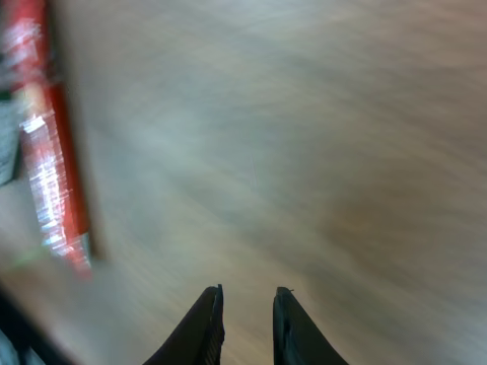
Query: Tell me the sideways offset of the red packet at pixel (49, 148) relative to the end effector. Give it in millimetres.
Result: Left 100 millimetres.
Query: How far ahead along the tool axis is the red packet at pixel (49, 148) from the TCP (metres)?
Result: 0.084 metres.
